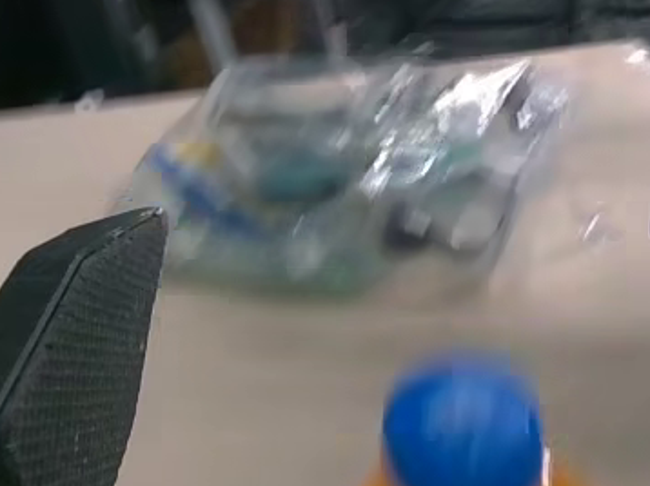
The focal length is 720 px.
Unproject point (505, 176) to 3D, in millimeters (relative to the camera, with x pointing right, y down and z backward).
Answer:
(108, -40, -428)

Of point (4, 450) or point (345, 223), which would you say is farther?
point (345, 223)

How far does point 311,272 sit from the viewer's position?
0.39 metres

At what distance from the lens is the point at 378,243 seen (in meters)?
0.38

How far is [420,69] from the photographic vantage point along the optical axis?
474 millimetres

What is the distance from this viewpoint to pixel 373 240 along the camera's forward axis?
0.38 m

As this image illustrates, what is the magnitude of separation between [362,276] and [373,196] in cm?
4.4

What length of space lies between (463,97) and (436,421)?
1.236ft

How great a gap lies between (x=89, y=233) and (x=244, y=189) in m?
0.33

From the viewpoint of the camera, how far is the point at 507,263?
0.38m

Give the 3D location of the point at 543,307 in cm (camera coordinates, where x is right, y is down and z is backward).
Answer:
(10.6, 3.1, -35.0)

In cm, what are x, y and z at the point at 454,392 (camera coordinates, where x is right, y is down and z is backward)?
(2.1, 2.4, -12.0)

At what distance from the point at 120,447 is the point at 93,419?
0.038 feet

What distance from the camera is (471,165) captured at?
0.43 m

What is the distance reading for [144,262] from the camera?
0.10 metres

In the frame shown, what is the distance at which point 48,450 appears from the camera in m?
0.07

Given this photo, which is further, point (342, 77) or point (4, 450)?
point (342, 77)

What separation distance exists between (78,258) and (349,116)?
14.46 inches

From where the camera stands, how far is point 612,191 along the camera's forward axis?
0.42 meters

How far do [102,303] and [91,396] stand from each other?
10mm
